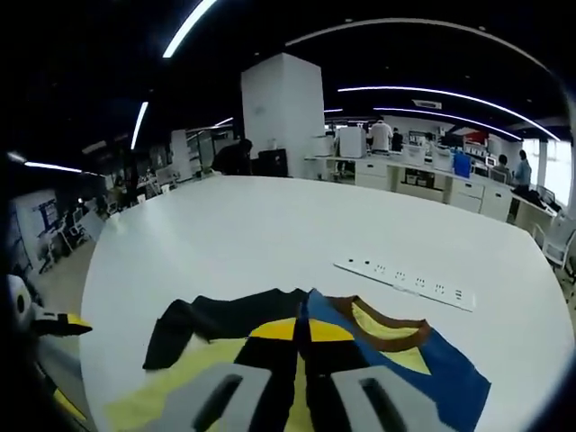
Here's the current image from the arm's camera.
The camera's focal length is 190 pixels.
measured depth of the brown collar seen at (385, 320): 0.232 metres
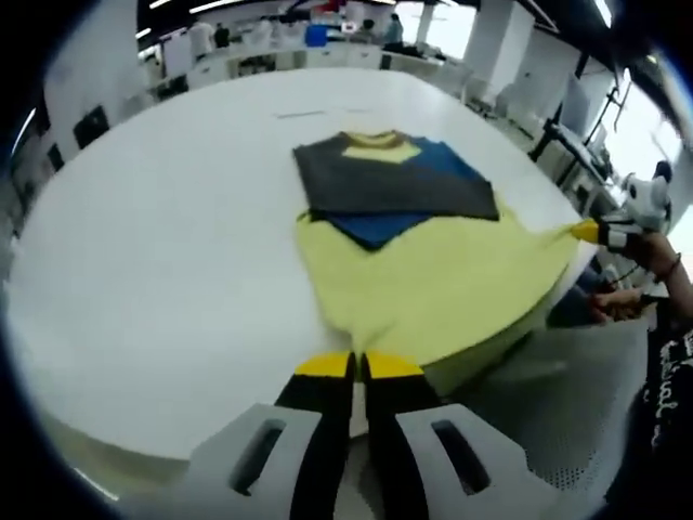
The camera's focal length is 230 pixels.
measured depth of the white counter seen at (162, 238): 0.232 metres
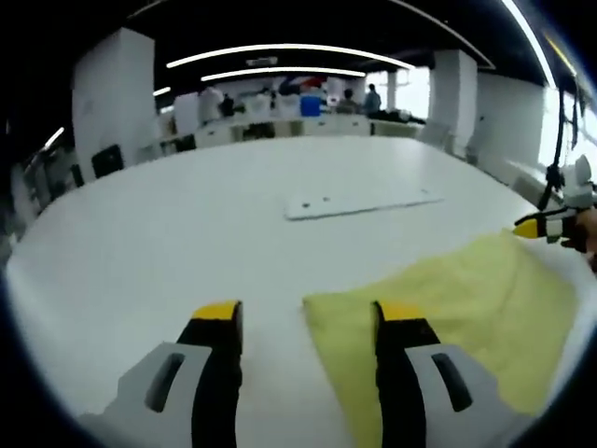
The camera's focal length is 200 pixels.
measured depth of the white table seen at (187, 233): 0.226 metres
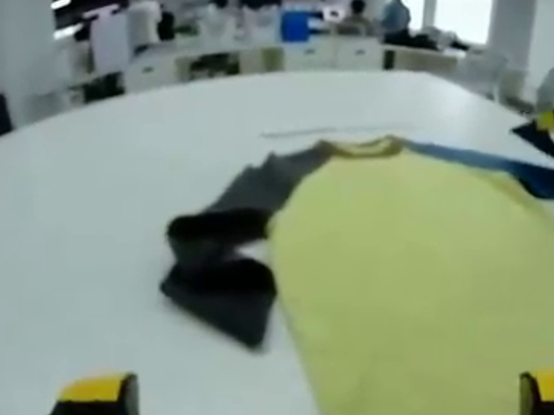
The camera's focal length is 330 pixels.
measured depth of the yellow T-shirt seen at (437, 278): 0.245 metres
